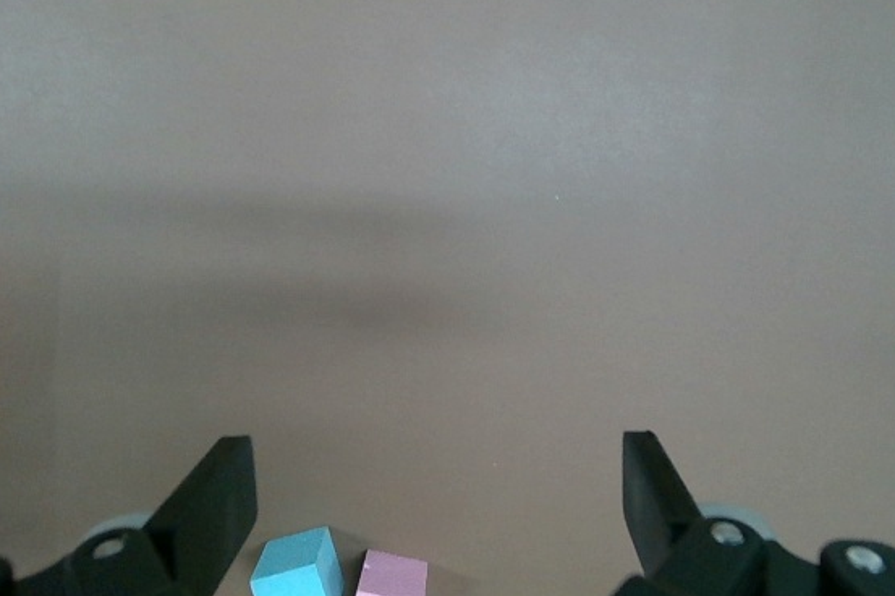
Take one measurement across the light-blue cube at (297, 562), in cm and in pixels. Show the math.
Real size ≈ 7.0 cm
Edges: (258, 562), (337, 562)
Apparent size = 337 − 258 = 79 px
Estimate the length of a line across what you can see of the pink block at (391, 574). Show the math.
Real size ≈ 6.0 cm
Edges: (361, 574), (426, 574)
Apparent size = 426 − 361 = 65 px
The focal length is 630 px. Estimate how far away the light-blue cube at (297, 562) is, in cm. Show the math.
Depth = focal length × real size / apparent size = 630 × 7.0 / 79 = 55.8 cm
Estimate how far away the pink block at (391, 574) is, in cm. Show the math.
Depth = focal length × real size / apparent size = 630 × 6.0 / 65 = 58.2 cm
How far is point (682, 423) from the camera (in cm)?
58.6
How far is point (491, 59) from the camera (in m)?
0.551
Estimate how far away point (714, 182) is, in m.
0.565
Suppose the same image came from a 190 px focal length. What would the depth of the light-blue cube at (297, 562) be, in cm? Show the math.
Depth = focal length × real size / apparent size = 190 × 7.0 / 79 = 16.8 cm
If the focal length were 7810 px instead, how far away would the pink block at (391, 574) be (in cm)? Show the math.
Depth = focal length × real size / apparent size = 7810 × 6.0 / 65 = 720.9 cm
